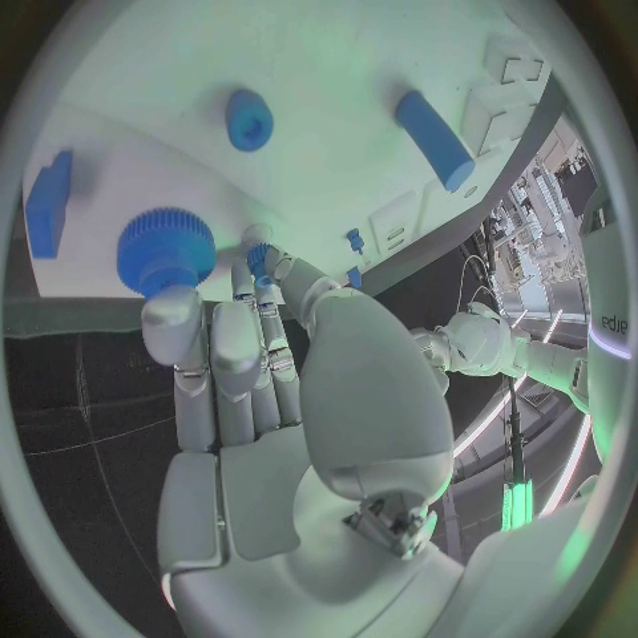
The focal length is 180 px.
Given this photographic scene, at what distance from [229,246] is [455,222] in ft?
1.297

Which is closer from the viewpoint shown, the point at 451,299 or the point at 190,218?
the point at 190,218

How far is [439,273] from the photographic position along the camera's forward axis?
0.654m

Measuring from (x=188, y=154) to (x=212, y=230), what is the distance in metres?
0.053

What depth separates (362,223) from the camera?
0.554 feet

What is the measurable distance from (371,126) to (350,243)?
0.137 m

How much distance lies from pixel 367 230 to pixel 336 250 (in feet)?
0.130

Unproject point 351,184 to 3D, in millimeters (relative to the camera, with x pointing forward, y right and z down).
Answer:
(100, 24, -68)

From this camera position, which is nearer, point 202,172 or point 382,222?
point 202,172

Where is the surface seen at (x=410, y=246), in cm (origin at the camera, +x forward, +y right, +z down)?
(30.6, 18.7, -11.1)

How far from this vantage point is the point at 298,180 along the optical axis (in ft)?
0.269

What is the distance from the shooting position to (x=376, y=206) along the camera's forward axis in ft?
0.492

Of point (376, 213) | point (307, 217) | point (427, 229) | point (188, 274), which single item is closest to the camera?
point (188, 274)

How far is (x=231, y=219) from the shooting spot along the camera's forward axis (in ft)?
0.321

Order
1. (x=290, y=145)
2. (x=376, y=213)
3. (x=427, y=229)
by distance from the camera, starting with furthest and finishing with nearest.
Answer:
(x=427, y=229), (x=376, y=213), (x=290, y=145)

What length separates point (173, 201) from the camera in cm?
6.5

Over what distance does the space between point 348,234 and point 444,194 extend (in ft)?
0.396

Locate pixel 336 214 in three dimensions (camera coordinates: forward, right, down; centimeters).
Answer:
(14.0, 2.0, -6.9)

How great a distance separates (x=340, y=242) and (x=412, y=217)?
9.6 centimetres

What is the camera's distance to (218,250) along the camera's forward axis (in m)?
0.115

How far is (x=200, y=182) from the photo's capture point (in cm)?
6.6

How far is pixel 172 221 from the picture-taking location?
0.068 meters

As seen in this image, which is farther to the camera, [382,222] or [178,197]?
[382,222]
